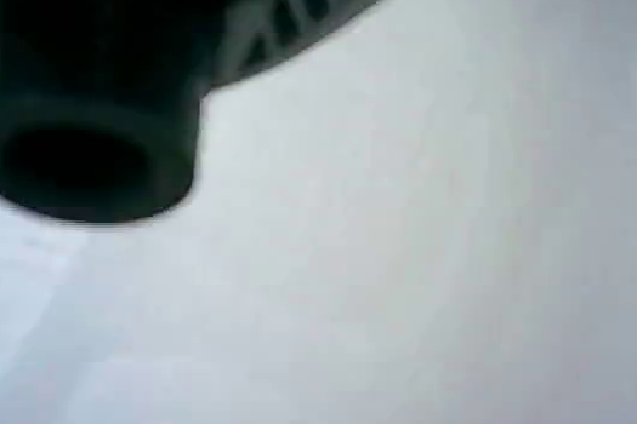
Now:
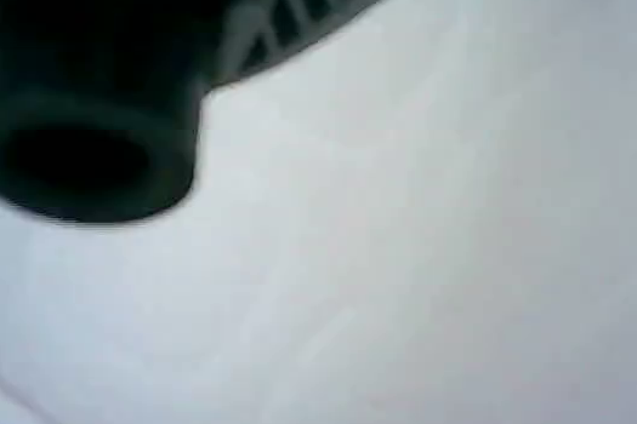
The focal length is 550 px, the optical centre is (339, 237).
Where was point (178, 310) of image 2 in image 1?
[135, 281]
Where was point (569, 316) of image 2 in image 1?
[600, 267]
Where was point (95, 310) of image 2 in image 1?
[39, 285]
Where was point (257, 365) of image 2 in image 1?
[232, 338]
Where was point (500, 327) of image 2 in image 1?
[515, 284]
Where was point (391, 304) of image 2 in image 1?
[384, 263]
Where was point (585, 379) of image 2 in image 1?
[615, 338]
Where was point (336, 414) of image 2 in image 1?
[325, 387]
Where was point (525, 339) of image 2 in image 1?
[546, 296]
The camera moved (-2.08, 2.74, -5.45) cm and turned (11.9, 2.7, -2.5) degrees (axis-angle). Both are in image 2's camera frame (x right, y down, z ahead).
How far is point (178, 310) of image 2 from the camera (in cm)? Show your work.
Same point in image 1: (135, 281)
Lens distortion: small
Corrected for the turn = (135, 281) rotated by (-11.9, -2.7, 2.5) degrees = (92, 391)
Shift in x = 92 − 178 = -86 px
Pixels from centre = 92 − 339 = -247 px
Depth = (focal length × move right − pixels from centre × move ahead) / shift = (550 × (-2.08) − (-247) × (-5.45)) / (-86) = (-1144 − 1346.15) / (-86) = -2490.15 / (-86) = 29.0 cm
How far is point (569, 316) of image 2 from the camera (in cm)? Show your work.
Same point in image 1: (600, 267)
Lens distortion: small
Corrected for the turn = (600, 267) rotated by (-11.9, -2.7, 2.5) degrees = (573, 394)
Shift in y = 394 − 316 = 78 px
Pixels from centre = 394 − 237 = 157 px
Depth = (focal length × move down − pixels from centre × move ahead) / shift = (550 × 2.74 − 157 × (-5.45)) / 78 = (1507 − (-855.65)) / 78 = 2362.65 / 78 = 30.3 cm
